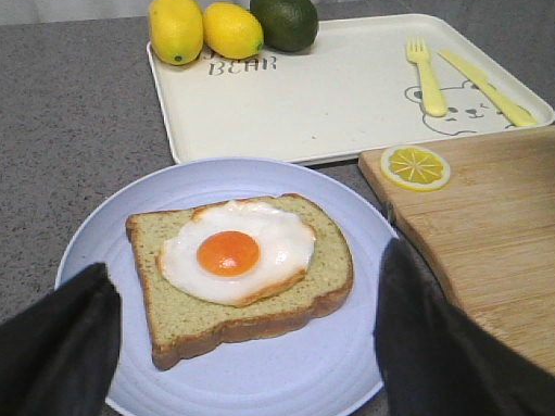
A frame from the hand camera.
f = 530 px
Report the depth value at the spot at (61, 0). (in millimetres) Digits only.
643
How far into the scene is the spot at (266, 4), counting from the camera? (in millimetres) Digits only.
586
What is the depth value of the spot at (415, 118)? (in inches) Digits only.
20.8
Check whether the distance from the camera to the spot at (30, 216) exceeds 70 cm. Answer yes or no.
no
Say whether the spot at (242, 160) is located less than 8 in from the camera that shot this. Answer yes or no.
no
